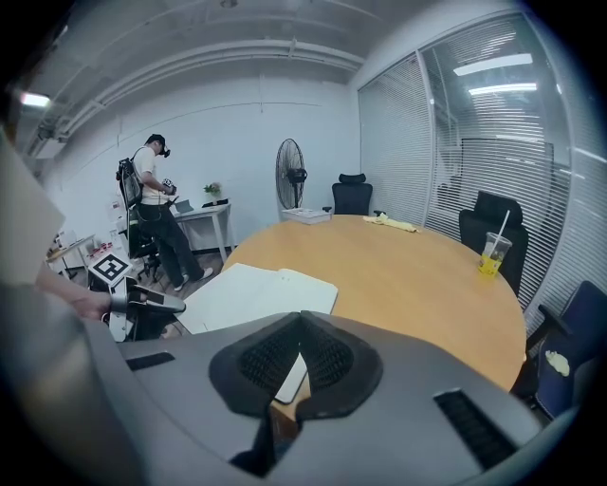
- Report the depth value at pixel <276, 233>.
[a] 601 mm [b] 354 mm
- a
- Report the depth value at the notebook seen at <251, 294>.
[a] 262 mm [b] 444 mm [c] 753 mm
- a
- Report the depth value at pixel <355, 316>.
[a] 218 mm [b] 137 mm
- a
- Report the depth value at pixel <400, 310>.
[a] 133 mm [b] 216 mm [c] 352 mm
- b
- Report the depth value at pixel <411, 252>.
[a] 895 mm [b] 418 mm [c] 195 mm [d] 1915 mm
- b
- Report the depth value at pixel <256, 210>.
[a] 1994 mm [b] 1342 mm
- a
